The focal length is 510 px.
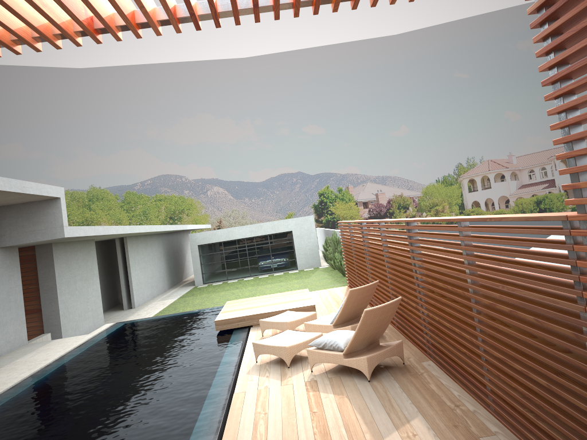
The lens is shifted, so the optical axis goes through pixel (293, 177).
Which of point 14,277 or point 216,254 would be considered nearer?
point 14,277

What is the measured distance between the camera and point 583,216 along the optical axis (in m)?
2.68

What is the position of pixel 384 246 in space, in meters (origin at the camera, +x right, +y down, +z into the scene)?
(1.47, 1.11, 8.15)

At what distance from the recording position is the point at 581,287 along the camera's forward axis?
113 inches

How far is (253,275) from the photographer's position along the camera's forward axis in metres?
27.2

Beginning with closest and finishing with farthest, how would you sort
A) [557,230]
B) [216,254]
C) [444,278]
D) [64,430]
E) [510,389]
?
[557,230], [510,389], [444,278], [64,430], [216,254]

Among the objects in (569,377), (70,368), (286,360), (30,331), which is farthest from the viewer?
(30,331)

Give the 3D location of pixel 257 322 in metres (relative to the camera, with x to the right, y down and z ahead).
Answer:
(-0.72, 2.85, 9.95)

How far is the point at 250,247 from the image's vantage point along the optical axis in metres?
27.3

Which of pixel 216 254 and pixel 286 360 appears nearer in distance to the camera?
pixel 286 360

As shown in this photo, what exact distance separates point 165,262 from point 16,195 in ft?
59.4

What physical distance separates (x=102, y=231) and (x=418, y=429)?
11.6m

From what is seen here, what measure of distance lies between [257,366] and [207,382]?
0.75 m

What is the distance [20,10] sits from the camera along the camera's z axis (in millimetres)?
2379

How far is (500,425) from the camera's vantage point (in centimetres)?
421

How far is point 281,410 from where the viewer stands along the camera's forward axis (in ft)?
17.4

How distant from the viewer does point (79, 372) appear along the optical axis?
8439 millimetres

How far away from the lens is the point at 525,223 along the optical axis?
4219 cm

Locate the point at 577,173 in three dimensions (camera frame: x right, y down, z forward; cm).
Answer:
(154, -2, 274)

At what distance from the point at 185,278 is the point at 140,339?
22.3m

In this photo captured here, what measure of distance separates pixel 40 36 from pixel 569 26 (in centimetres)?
278

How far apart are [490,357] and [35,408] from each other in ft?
19.3
